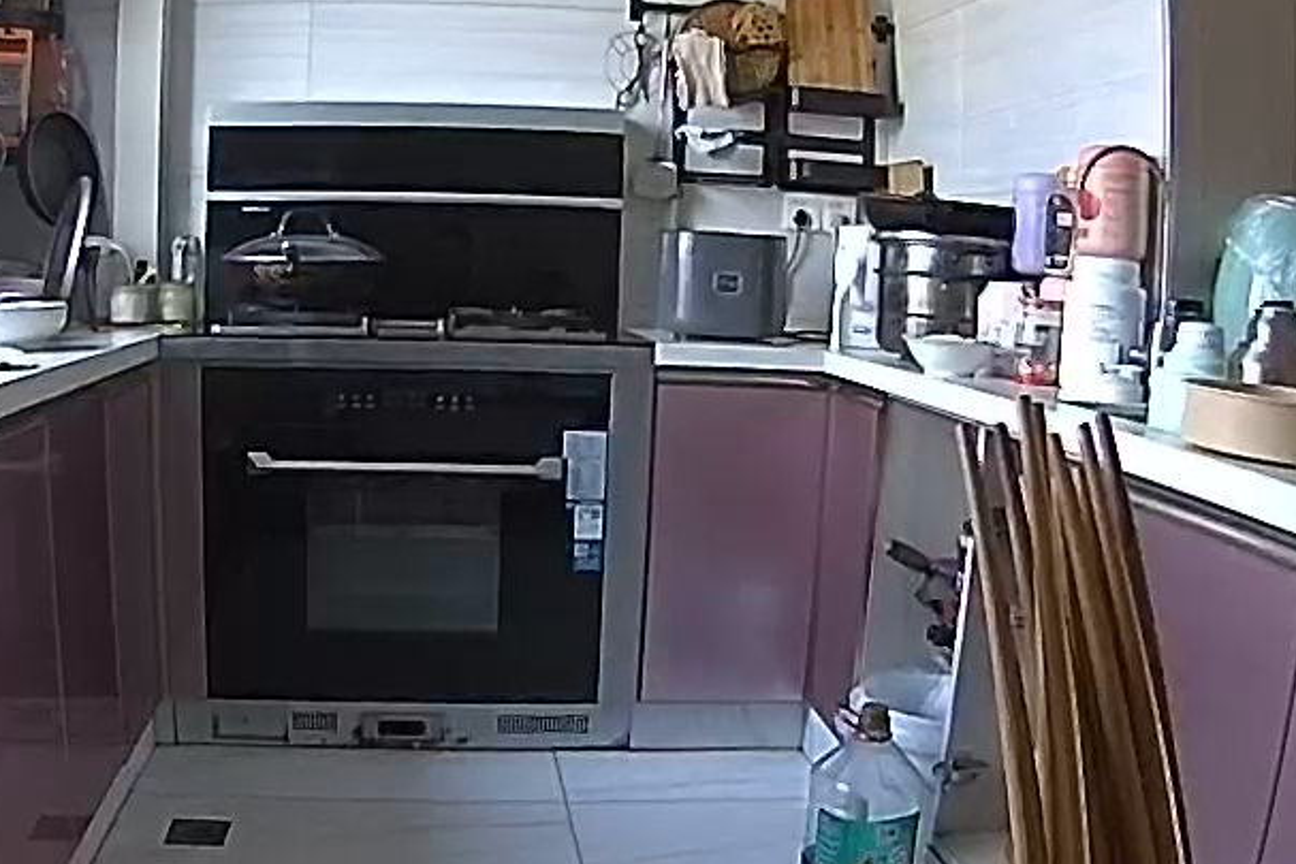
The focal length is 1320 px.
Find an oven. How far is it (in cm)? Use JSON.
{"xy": [408, 530], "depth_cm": 242.9}
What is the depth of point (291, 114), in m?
2.671
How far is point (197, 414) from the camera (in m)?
2.349
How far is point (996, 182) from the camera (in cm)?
232.6
